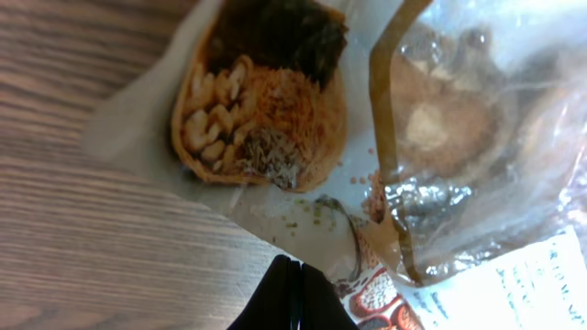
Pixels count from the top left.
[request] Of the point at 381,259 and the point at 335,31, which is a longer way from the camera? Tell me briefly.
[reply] The point at 381,259.
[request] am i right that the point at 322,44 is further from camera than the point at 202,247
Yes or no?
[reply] No
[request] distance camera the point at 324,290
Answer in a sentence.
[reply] The depth is 70 millimetres.
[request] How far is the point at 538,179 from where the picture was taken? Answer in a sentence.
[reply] It's roughly 94 millimetres from the lens.
